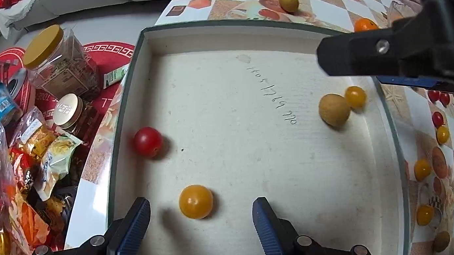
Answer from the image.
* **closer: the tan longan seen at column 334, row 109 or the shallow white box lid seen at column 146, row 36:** The tan longan
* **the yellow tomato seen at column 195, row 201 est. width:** 0.9 inches
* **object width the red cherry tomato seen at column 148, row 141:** 0.9 inches
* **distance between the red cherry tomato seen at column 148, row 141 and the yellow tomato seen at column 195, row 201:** 2.1 inches
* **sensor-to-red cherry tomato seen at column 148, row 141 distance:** 5.3 inches
